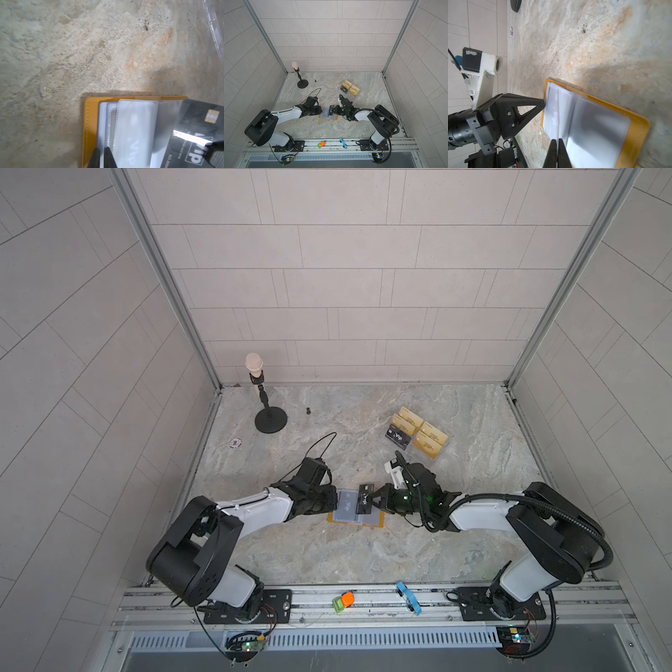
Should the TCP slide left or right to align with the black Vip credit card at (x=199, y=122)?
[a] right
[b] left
[a]
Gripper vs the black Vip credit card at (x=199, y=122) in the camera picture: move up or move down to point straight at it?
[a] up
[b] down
[a]
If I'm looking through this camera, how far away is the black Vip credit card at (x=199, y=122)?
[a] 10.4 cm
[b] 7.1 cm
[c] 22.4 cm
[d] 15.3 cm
[a]
